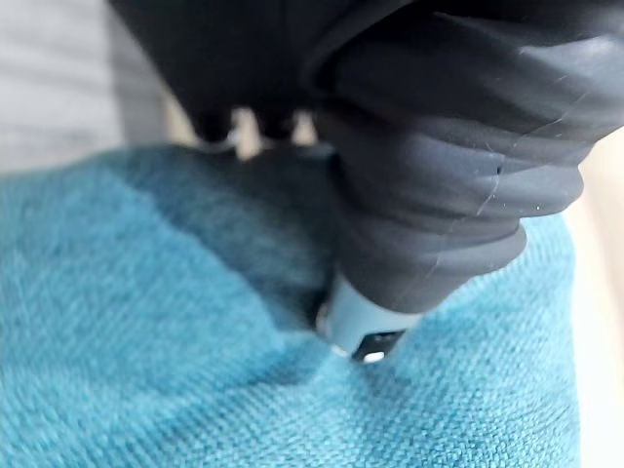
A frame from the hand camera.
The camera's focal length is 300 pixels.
Q1. The spot at pixel column 229, row 109 further away than the spot at pixel column 437, row 188?
A1. Yes

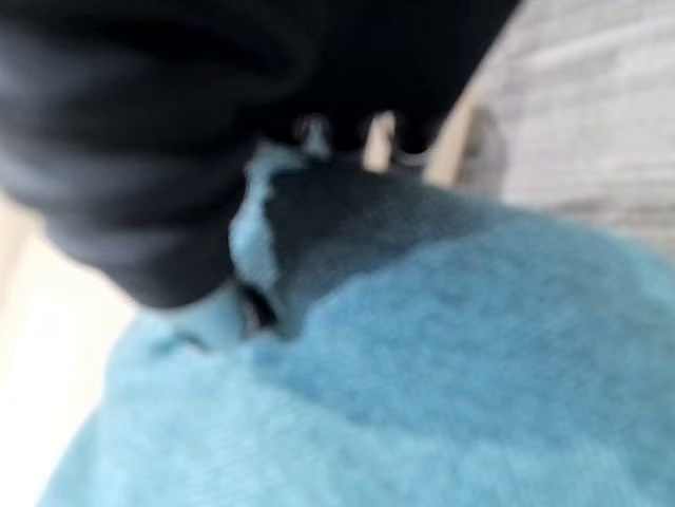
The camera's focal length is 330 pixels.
Q2. The spot at pixel column 350, row 308 further away than the spot at pixel column 237, row 169?
A2. Yes

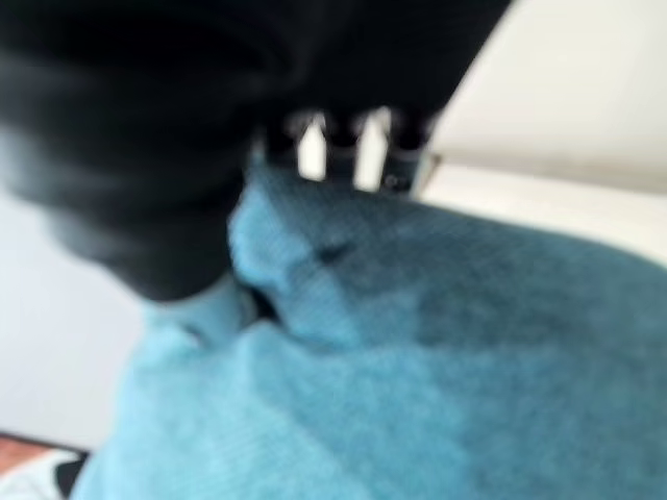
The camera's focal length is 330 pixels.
Q3. The spot at pixel column 364, row 464 further away than the spot at pixel column 220, row 171?
A3. Yes

